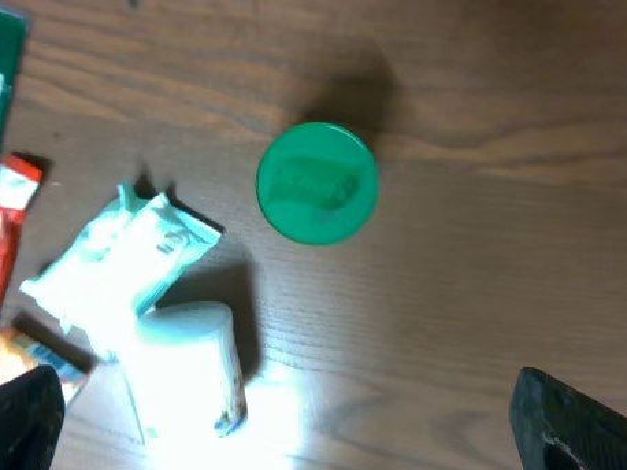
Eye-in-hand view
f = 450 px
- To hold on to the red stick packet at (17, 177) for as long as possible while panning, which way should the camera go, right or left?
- left
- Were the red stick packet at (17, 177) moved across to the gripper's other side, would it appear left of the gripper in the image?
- no
